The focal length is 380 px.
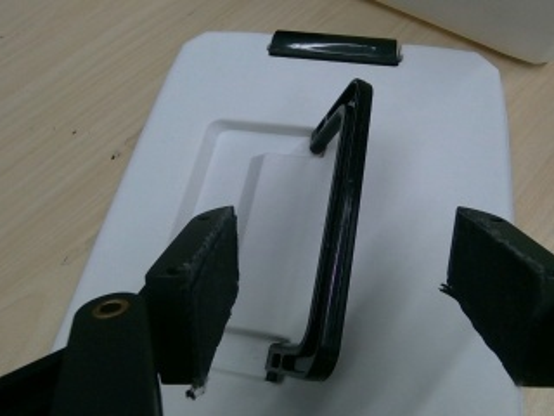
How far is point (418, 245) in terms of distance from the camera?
0.151m

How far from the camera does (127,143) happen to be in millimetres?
226

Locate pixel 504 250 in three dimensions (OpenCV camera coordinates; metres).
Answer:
(0.048, 0.009, 0.075)

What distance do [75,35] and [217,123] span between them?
16.0 cm

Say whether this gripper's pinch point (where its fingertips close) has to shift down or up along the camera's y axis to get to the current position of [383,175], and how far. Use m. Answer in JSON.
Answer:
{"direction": "up", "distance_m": 0.022}

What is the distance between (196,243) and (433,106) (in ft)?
0.469

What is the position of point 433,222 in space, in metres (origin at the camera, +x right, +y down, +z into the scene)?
(0.067, 0.006, 0.154)

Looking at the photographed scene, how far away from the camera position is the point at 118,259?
167 millimetres

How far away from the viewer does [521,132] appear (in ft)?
0.632

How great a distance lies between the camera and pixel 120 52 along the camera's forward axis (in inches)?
10.21

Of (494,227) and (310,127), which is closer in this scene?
(494,227)

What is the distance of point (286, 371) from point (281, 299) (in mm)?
37

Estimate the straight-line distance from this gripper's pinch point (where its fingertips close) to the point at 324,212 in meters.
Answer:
0.049

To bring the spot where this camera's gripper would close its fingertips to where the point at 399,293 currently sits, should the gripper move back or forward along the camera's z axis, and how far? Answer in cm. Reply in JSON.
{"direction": "forward", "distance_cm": 3.3}

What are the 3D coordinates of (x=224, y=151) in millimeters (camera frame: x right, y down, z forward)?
(-25, -27, 185)

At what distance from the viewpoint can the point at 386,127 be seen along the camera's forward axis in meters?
0.174

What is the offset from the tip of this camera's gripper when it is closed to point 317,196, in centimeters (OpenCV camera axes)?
(-0.2, -1.2, 5.2)

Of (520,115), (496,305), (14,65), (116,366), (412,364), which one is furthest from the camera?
(14,65)

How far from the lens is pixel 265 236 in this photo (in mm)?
162

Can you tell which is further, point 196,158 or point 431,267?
point 196,158

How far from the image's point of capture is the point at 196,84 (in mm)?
199

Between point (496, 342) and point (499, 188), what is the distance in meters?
0.100

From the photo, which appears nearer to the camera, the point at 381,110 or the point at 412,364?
the point at 412,364

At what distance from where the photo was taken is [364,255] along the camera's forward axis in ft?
0.501

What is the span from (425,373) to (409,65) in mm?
144

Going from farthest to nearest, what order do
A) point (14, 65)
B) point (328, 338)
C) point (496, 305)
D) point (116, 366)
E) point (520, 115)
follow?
1. point (14, 65)
2. point (520, 115)
3. point (328, 338)
4. point (496, 305)
5. point (116, 366)
